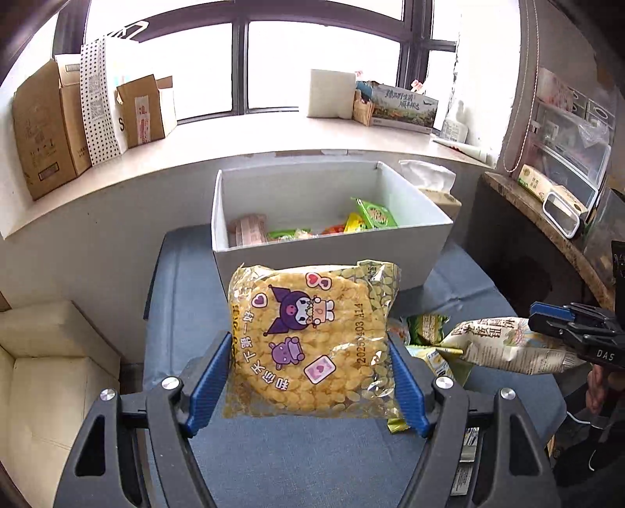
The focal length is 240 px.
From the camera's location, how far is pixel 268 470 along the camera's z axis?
0.552ft

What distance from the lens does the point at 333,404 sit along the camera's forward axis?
0.307 ft

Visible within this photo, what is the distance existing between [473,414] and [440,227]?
25.4 cm

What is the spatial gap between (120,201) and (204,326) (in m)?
0.307

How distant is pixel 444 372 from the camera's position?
0.180 m

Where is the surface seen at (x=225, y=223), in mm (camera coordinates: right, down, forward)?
(-137, -79, 378)

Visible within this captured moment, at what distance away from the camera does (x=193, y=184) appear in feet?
1.236

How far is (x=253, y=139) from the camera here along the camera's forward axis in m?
0.452

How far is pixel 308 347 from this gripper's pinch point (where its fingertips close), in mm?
27

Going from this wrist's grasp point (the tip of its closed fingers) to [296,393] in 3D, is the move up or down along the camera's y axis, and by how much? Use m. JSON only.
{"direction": "down", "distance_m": 0.019}

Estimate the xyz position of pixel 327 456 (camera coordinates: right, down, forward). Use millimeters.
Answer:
(18, 180, 182)

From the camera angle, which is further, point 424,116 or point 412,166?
point 424,116

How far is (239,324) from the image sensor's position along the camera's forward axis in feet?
0.364

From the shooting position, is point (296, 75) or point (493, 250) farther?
point (493, 250)

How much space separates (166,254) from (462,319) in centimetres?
49.9

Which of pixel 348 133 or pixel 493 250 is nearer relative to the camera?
pixel 348 133

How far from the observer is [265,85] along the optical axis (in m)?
0.713

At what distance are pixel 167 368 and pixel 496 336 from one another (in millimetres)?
350

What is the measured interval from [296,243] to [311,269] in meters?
0.101

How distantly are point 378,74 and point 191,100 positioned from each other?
31.21 inches

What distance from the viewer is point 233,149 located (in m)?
0.394

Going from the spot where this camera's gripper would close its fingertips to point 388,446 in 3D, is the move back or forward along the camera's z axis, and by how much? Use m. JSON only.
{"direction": "forward", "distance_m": 0.058}

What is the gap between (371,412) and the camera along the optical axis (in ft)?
0.301

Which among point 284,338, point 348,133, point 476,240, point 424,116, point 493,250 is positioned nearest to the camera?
point 284,338

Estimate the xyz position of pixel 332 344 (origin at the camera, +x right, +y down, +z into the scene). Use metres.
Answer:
(0.011, 0.033, 0.104)

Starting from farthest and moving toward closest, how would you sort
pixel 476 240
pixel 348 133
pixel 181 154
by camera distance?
1. pixel 476 240
2. pixel 348 133
3. pixel 181 154

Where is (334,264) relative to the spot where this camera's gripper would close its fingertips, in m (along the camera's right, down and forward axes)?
(0.027, -0.042, 0.123)
